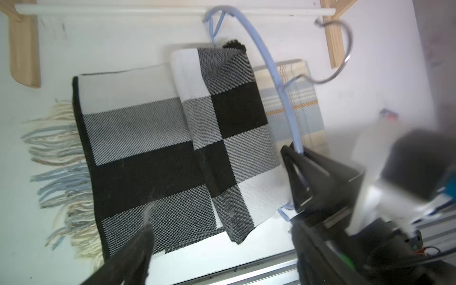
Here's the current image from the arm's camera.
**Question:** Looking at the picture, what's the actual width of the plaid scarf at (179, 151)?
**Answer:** That'd be about 30.1 cm.

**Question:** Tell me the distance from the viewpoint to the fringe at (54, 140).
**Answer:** I'd say 26.6 cm.

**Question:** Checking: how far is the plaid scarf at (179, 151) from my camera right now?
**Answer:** About 27.8 cm.

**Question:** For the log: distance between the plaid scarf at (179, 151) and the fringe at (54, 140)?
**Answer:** Just about 20.6 cm.

